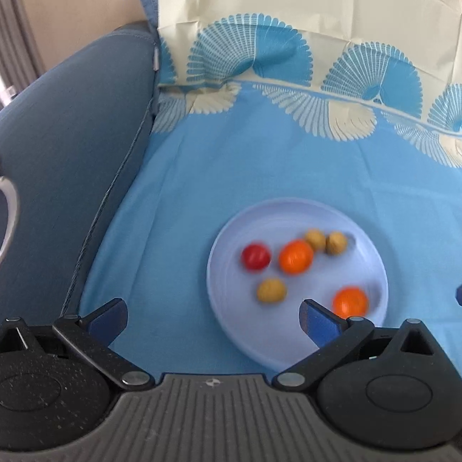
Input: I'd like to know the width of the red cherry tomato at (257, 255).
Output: Close to 3.0 cm.
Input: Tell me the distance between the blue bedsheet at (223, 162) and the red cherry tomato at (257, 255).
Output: It's about 16.3 cm.
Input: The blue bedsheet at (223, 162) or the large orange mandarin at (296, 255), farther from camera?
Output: The blue bedsheet is deeper.
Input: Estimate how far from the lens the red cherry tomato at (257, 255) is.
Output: I'd estimate 26.3 cm.
